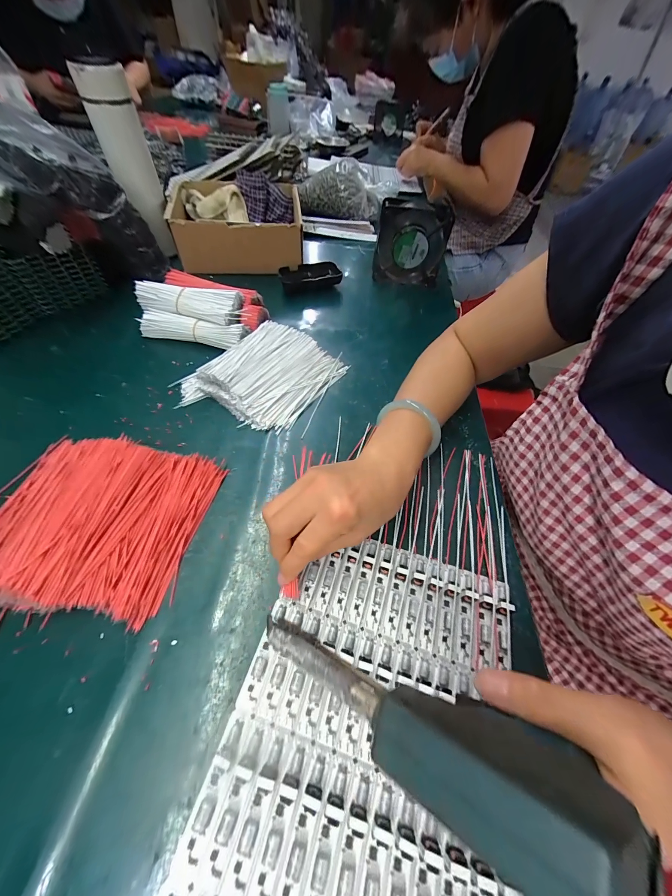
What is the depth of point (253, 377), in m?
0.387
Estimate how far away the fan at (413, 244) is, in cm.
53.3
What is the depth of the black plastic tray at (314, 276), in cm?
53.8
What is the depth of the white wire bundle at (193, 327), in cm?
43.8
